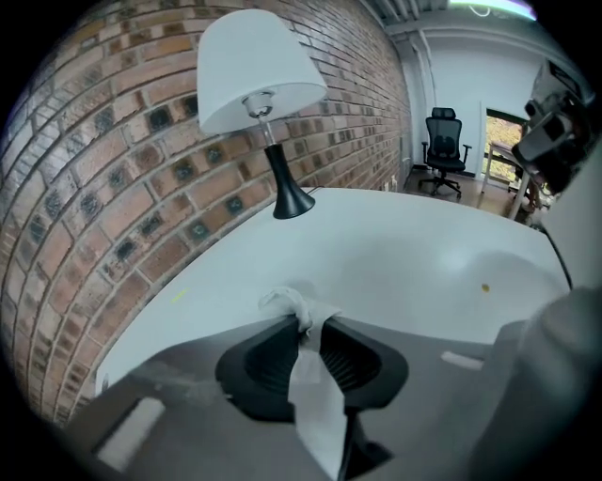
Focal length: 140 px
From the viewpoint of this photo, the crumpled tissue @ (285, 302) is 11.5 cm away.
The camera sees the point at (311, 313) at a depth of 10.9 cm.
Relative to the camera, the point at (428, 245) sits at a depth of 13.8 cm.
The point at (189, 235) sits 25.2 cm from the camera.
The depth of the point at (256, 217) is 33.2 cm.
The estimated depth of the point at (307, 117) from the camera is 36.5 cm.
